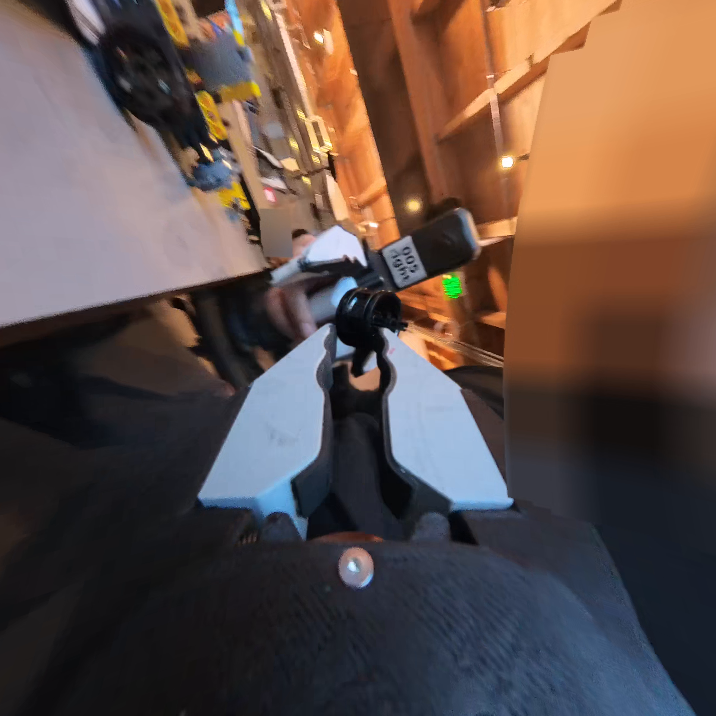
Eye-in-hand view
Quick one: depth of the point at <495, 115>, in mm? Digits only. 2706
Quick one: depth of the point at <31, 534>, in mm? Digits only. 111
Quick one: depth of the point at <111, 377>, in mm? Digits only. 256
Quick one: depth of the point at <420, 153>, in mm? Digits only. 3935
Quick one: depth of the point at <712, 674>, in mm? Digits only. 150
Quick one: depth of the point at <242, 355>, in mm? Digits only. 507
